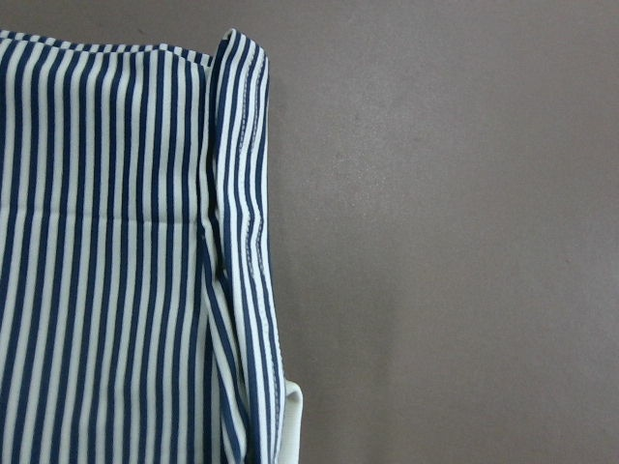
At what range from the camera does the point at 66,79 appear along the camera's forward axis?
0.192 meters

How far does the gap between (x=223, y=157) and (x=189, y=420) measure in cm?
11.0

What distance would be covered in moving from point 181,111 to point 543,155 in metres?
0.201

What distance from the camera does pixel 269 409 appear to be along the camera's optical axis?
0.177 m

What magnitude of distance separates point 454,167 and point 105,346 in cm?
18.9

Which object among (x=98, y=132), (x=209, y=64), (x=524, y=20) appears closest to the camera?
(x=98, y=132)

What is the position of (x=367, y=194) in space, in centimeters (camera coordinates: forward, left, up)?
(22.6, -2.8, 1.8)

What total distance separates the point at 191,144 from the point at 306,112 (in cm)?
6.2

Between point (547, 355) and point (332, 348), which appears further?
point (547, 355)

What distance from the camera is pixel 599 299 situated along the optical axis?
246 millimetres

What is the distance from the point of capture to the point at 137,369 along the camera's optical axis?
17.7 centimetres

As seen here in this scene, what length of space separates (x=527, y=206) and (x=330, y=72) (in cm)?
13.1

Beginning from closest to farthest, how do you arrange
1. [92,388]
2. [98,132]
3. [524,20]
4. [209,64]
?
[92,388], [98,132], [209,64], [524,20]

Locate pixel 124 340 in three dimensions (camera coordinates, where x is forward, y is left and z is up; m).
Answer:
(0.178, 0.074, -0.044)

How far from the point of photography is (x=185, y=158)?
19.7 centimetres

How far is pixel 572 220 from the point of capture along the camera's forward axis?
25.3cm

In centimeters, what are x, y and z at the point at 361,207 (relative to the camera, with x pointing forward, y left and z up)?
(22.3, -2.5, 1.2)

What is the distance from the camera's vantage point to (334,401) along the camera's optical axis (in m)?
0.200

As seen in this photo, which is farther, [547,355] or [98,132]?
[547,355]

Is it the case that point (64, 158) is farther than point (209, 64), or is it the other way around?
point (209, 64)

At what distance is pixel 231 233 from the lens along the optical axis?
7.46 inches

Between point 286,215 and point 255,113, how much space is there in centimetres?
5.0

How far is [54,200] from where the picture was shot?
0.604 feet
